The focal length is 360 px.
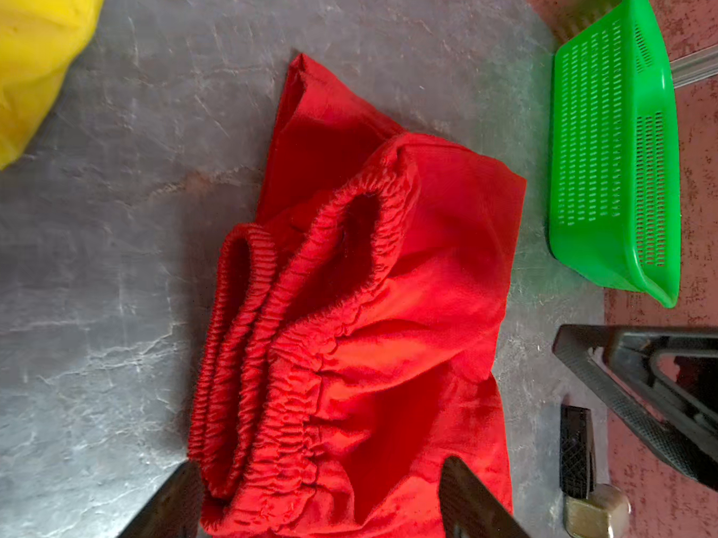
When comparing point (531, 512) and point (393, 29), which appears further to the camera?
point (531, 512)

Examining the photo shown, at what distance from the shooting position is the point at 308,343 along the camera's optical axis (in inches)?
7.15

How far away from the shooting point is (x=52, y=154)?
144 mm

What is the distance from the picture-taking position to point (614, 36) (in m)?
0.49

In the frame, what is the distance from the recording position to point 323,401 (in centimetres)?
19.4

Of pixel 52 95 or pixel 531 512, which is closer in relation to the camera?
pixel 52 95

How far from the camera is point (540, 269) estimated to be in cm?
49.9

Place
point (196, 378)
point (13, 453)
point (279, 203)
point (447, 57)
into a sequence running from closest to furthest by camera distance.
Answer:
point (13, 453) → point (196, 378) → point (279, 203) → point (447, 57)

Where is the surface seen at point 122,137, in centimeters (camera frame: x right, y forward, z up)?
(-11.6, 16.3, 6.0)

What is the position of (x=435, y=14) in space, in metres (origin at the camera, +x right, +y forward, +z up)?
(0.072, 0.362, 0.231)

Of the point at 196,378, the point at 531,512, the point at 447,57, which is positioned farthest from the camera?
the point at 531,512

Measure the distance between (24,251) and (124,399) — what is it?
0.07 metres

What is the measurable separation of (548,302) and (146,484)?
0.50 meters

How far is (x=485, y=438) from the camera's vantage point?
0.904ft

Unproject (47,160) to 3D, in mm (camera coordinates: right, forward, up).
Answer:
(-136, 142, 44)

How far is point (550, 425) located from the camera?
0.49 m

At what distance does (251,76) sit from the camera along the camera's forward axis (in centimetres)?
21.6

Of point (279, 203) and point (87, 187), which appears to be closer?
point (87, 187)

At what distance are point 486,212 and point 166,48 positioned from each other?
232mm

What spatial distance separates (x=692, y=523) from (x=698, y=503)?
3.2cm

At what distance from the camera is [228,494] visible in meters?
0.15

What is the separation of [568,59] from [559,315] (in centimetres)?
33.5

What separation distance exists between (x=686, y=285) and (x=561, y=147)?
354 mm
